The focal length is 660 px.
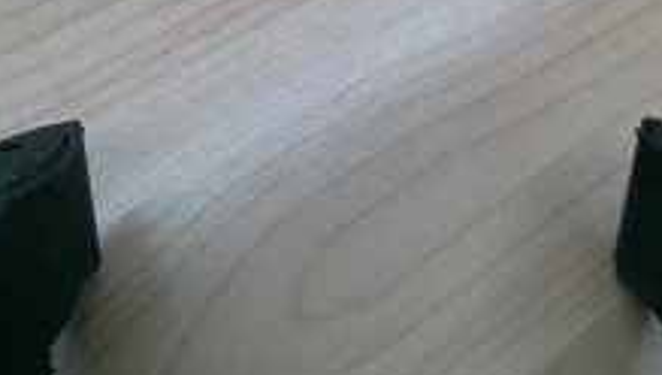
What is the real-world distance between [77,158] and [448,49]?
0.066 metres

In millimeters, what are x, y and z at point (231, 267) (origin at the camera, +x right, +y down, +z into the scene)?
(-15, 12, 99)

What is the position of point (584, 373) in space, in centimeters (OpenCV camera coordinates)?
(3.6, 2.7, 9.5)

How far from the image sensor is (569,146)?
109mm

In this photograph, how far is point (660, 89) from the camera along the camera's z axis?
0.376 ft

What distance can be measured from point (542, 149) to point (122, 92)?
0.071m

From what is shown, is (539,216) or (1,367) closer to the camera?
(1,367)

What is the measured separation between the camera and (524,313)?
0.323ft

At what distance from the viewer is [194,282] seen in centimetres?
9.8

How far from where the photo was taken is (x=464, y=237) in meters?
0.103

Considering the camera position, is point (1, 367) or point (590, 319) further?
point (590, 319)

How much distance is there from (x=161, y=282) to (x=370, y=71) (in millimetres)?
50

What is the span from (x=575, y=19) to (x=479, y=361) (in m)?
0.065

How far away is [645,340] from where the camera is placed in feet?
0.319

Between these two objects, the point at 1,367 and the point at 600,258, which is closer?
the point at 1,367

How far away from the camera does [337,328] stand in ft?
0.316

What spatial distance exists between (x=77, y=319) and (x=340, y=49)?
62mm

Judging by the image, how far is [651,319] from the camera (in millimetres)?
99

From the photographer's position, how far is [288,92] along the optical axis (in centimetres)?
11.2

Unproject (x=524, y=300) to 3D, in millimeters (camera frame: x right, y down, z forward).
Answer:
(29, 17, 99)

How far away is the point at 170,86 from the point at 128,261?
0.031 meters
